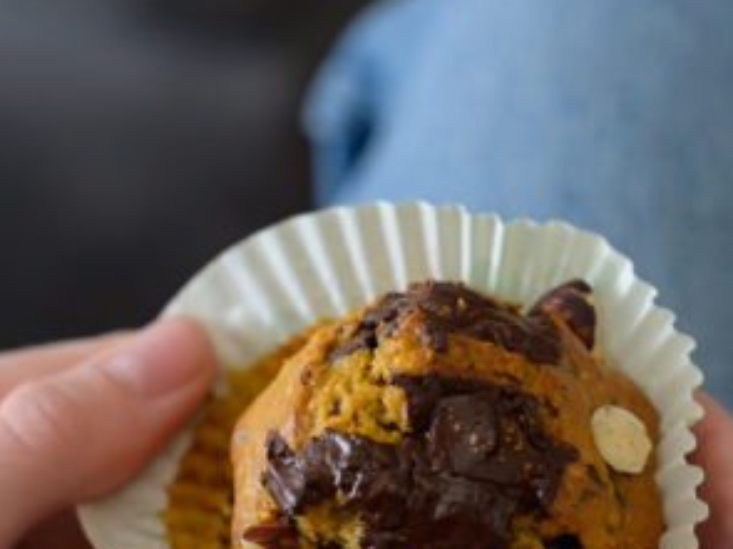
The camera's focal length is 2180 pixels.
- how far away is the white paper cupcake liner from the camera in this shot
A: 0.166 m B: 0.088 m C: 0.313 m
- C
